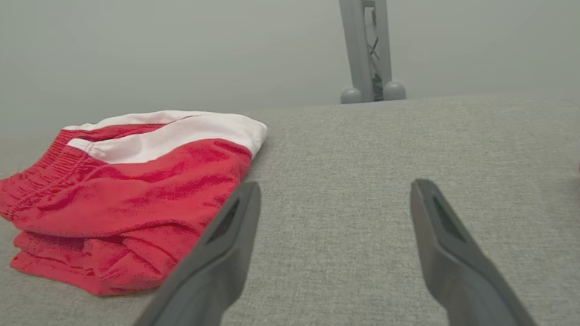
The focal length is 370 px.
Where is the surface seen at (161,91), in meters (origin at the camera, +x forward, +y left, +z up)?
(0.736, 0.245, 0.138)

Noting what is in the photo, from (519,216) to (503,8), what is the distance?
1.466 ft

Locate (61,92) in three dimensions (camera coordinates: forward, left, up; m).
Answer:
(0.786, 0.458, 0.143)

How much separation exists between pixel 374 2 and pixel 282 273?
48.3 cm

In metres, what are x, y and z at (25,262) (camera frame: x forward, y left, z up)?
(0.270, 0.175, -0.066)

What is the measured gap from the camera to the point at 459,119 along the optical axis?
1.002ft

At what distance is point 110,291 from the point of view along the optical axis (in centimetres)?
23.1

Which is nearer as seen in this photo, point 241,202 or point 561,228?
point 241,202

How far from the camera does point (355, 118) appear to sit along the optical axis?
0.35 m

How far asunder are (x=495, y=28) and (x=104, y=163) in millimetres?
552

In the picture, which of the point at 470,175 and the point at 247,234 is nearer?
the point at 247,234

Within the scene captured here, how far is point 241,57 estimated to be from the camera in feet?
2.15

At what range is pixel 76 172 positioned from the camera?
0.30 metres

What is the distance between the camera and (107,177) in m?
0.29

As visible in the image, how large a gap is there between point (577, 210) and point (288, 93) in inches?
21.14

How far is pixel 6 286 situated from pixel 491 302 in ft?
0.99

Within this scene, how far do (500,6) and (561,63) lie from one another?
0.14m

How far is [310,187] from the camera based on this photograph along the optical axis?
0.27 meters

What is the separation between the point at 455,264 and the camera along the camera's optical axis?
0.08 meters

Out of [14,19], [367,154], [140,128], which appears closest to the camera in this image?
[367,154]

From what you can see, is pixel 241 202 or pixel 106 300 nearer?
pixel 241 202

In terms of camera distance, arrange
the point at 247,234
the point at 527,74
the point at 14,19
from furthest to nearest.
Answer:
1. the point at 14,19
2. the point at 527,74
3. the point at 247,234

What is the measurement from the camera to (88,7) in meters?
0.66
